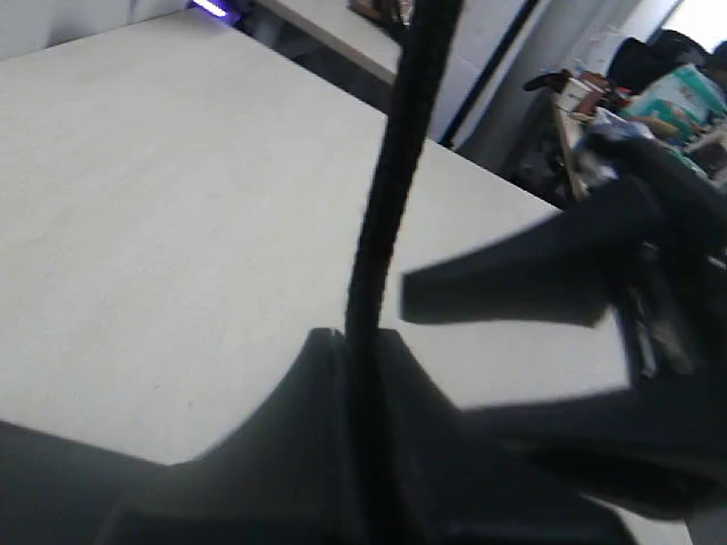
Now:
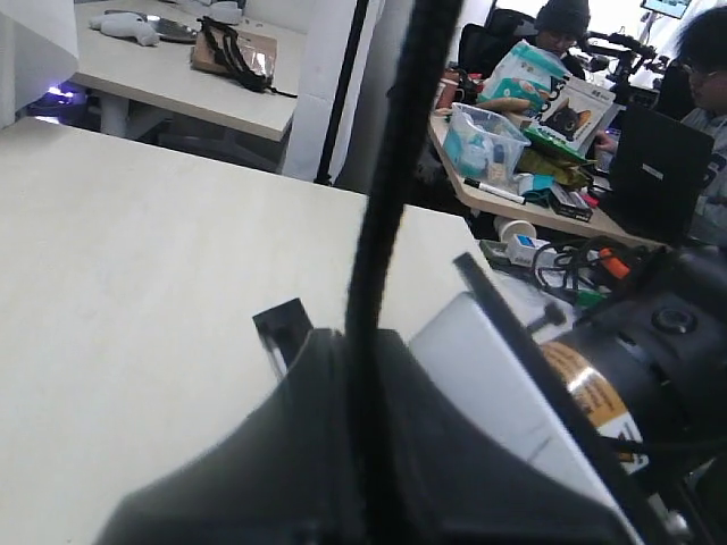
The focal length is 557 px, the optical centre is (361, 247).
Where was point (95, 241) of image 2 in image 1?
[232, 133]
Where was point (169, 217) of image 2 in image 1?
[300, 133]
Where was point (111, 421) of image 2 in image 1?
[216, 292]
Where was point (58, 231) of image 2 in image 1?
[202, 114]
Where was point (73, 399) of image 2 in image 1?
[187, 261]
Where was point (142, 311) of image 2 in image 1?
[260, 207]
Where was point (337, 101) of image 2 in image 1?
[486, 69]
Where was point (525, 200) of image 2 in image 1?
hidden
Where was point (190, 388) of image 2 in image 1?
[289, 288]
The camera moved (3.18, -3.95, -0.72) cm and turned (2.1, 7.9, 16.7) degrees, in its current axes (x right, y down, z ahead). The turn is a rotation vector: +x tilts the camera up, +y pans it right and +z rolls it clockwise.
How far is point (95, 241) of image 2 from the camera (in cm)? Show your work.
In image 1: (232, 133)
Lens distortion: small
Corrected for the turn = (232, 133) rotated by (-2.1, -7.9, -16.7) degrees = (124, 204)
Shift in y = 204 − 241 = -37 px
Pixels from centre = 204 − 247 = -43 px
Depth = (focal length × move down − pixels from centre × move ahead) / shift = (557 × (-3.95) − (-43) × (-0.72)) / (-37) = (-2200.15 − 30.96) / (-37) = -2231.11 / (-37) = 60.3 cm
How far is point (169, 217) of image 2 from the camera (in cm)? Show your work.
In image 1: (300, 133)
Lens distortion: small
Corrected for the turn = (300, 133) rotated by (-2.1, -7.9, -16.7) degrees = (194, 185)
Shift in y = 185 − 217 = -32 px
Pixels from centre = 185 − 247 = -62 px
Depth = (focal length × move down − pixels from centre × move ahead) / shift = (557 × (-3.95) − (-62) × (-0.72)) / (-32) = (-2200.15 − 44.64) / (-32) = -2244.79 / (-32) = 70.1 cm
